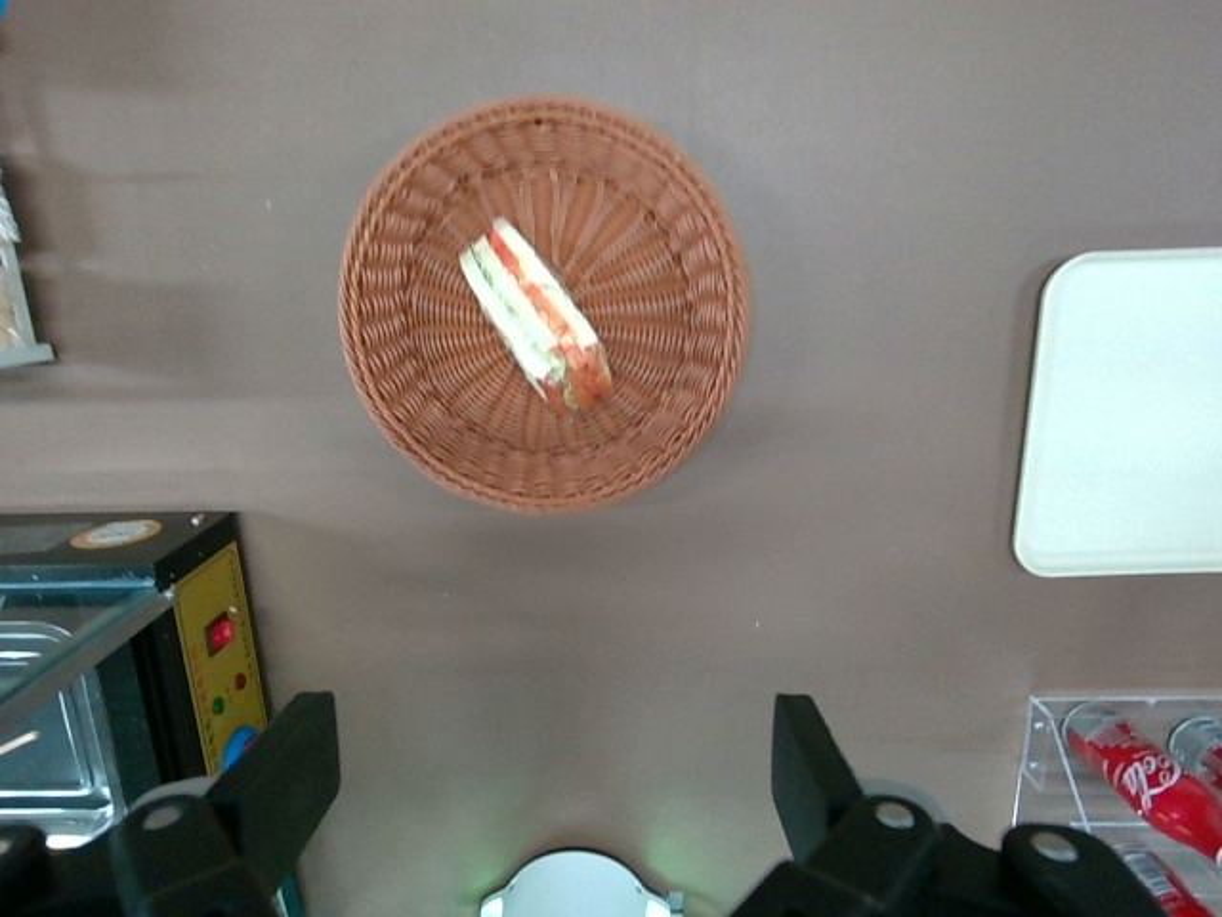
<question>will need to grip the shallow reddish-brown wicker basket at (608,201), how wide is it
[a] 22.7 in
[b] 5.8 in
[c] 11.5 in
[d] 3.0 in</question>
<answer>c</answer>
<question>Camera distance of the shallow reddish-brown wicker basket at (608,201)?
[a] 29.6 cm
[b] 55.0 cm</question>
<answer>b</answer>
